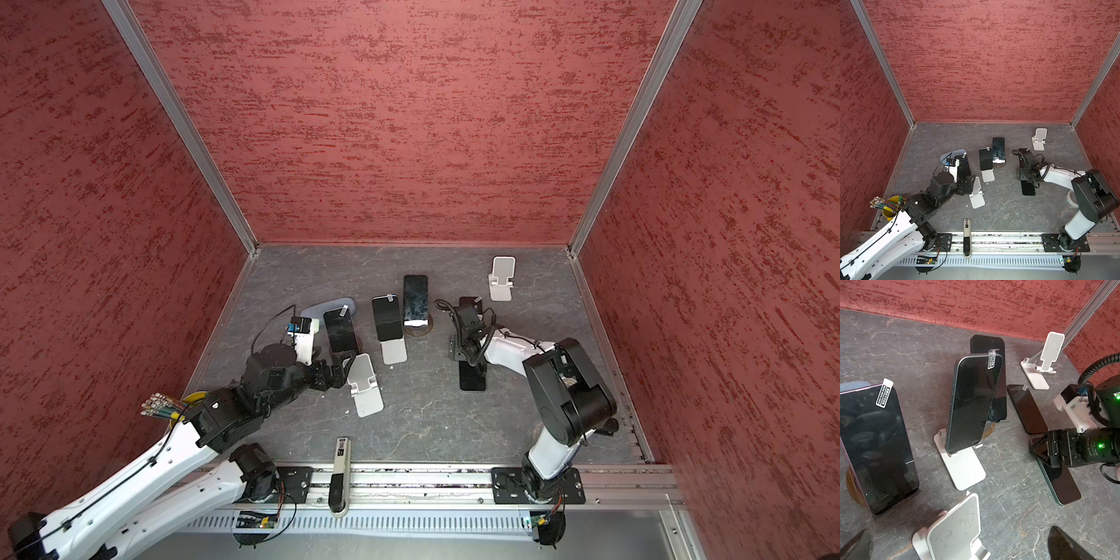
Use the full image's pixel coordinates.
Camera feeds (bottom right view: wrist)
### Distance the end effector must still advance to draw even with the empty white stand @ [956, 542]? In centimeters, please. Round it.
6

### Distance the end effector must still advance to draw even with the purple-edged phone @ [873, 449]? In centimeters, please. Round it.
12

### Report the horizontal and vertical correction that brings the gripper in line with the empty white stand @ [956, 542]. In centimeters, please. Round it.
left: 0 and down: 9

### The purple-edged phone @ [873, 449], relative to the gripper: left side or right side?
left

